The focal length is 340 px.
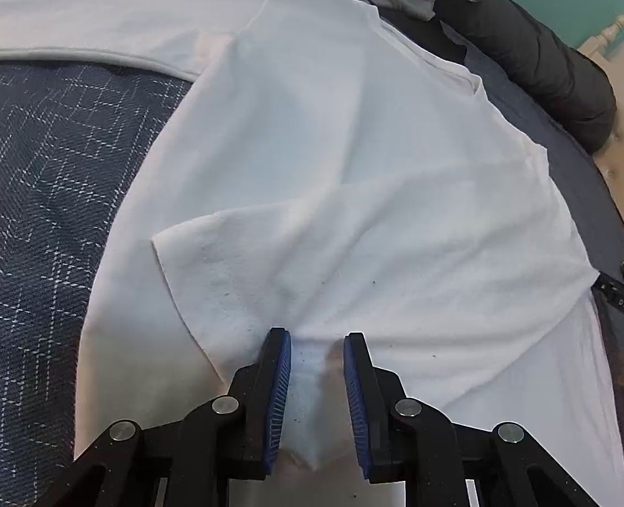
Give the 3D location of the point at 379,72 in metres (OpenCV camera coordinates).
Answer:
(0.052, -0.140, 0.236)

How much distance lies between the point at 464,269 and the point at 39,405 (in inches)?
7.63

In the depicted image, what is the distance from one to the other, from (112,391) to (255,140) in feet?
0.343

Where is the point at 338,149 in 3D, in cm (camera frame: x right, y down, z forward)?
(1.2, -4.9, 15.7)

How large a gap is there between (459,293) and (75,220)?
16.9cm

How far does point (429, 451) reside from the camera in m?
0.060

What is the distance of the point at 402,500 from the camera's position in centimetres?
10.4

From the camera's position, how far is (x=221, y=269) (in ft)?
0.339

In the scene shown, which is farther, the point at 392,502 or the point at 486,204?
the point at 486,204

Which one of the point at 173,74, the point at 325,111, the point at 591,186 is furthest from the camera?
the point at 591,186

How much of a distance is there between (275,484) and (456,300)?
0.119m

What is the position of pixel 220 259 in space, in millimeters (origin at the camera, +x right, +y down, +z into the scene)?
(-28, 2, 104)

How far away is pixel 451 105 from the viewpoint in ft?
0.974

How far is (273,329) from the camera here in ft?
0.344

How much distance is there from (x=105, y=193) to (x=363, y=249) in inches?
3.88

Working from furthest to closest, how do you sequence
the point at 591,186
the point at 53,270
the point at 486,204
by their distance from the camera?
the point at 591,186
the point at 486,204
the point at 53,270

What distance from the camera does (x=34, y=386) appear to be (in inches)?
2.51

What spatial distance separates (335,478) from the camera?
9.7cm

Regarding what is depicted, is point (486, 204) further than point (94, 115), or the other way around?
point (486, 204)

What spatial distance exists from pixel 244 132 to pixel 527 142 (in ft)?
1.481

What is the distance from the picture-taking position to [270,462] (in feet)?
0.218

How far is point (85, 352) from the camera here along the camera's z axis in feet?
0.247

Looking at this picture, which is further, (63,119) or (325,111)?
(325,111)
